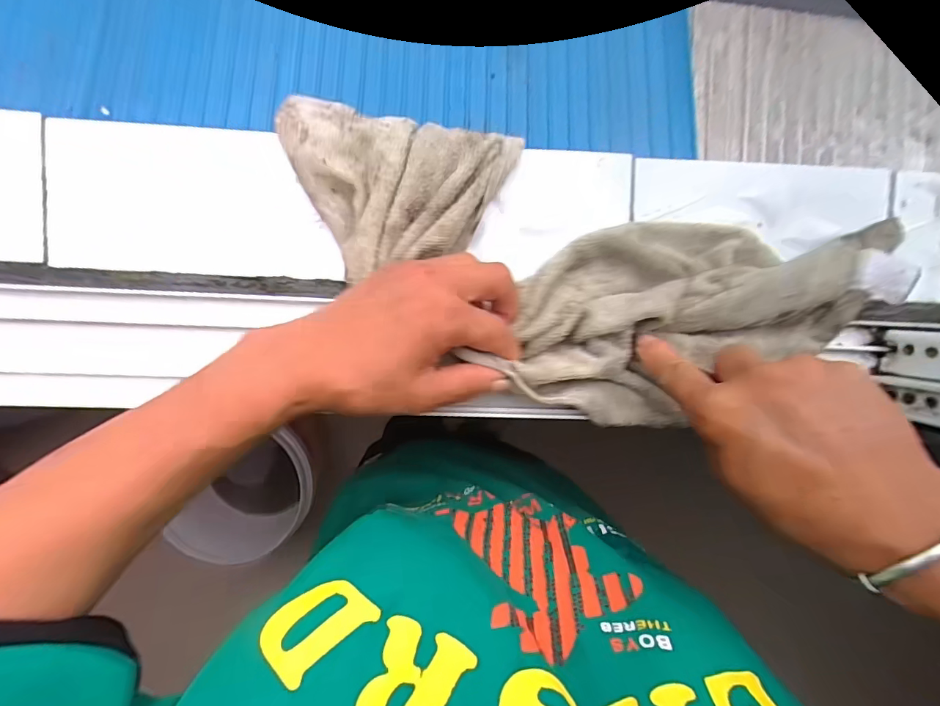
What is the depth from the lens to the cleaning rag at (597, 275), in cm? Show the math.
Edges: (277, 117), (897, 248)
Real size parallel to the image plane ≈ 41.8 cm
Apparent size = √((897 - 277)² + (248 - 117)²) = 634 px
Focal length ≈ 450 px
Depth = focal length × real size / apparent size = 450 × 41.8 / 634 = 29.7 cm
